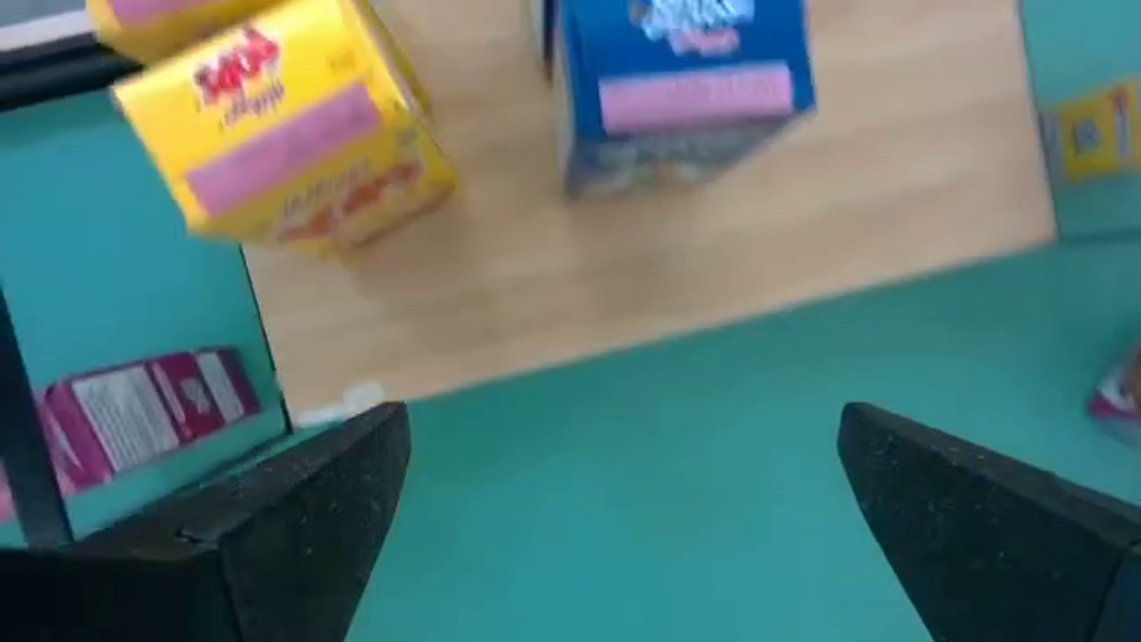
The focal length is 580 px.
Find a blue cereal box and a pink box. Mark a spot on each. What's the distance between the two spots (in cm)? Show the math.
Blue cereal box: at (683, 72), depth: about 16.0 cm
Pink box: at (125, 412), depth: about 22.3 cm
Difference in the image plane: about 23.0 cm
Depth difference = 22.3 - 16.0 = 6.3 cm
Total distance = sqrt(difference in the image plane^2 + depth difference^2) = sqrt(23.0^2 + 6.3^2) = 23.8 cm
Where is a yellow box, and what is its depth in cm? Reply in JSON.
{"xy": [279, 122], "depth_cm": 15.4}
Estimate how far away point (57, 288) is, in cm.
31.4
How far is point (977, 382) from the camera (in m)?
0.348
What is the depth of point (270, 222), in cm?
17.8
